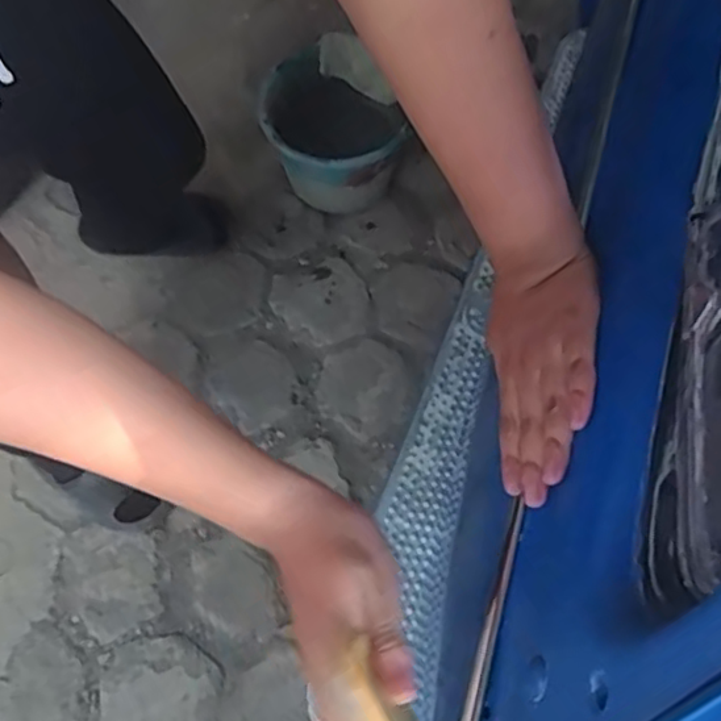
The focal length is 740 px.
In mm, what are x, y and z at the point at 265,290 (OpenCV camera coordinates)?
(-181, -134, 1411)

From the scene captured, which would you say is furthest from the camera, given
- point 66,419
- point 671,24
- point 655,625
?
point 671,24

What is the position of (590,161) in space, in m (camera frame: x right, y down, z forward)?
(0.186, -0.162, 0.602)

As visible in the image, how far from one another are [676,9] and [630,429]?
14.73 inches

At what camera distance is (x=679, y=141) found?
1.746 ft

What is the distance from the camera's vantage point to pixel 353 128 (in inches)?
53.96

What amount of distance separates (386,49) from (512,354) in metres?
0.222

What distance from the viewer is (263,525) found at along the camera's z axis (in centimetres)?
43.4

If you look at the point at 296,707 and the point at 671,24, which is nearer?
the point at 671,24

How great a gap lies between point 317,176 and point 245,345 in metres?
0.336

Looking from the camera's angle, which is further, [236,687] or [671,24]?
[236,687]

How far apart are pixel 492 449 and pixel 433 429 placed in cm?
9.9

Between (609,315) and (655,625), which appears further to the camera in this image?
(609,315)

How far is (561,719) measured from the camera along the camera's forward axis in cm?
41.5

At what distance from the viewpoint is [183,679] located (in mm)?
1144

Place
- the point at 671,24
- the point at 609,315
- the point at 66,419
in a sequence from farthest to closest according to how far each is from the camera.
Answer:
the point at 671,24
the point at 609,315
the point at 66,419

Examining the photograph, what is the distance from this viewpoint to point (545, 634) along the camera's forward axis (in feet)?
1.443

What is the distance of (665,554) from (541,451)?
0.360 feet

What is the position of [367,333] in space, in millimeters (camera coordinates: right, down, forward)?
(14, -50, 1387)

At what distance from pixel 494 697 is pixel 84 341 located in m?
0.326

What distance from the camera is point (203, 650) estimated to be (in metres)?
1.164

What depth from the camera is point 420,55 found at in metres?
0.376

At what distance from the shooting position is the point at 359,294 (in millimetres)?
1418
